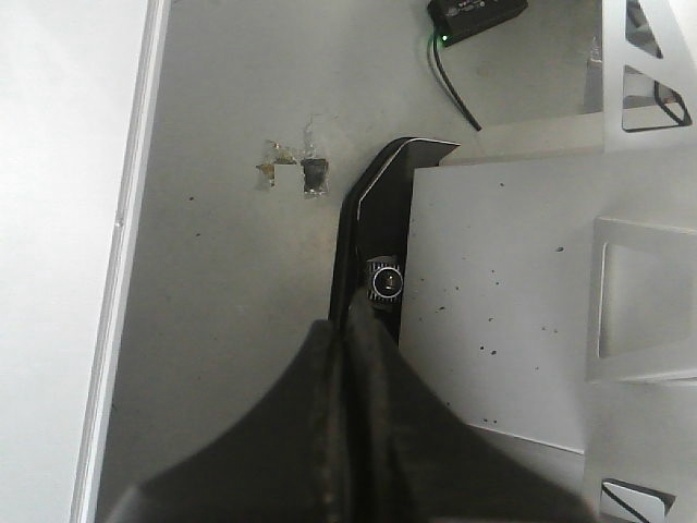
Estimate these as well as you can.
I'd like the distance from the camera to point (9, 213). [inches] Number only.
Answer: 10.4
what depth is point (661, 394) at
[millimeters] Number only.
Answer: 443
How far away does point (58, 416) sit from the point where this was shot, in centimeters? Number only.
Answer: 30.0
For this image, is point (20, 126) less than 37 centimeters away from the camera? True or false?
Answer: True.
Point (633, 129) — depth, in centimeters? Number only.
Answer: 50.0
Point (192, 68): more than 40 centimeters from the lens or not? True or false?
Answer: True.
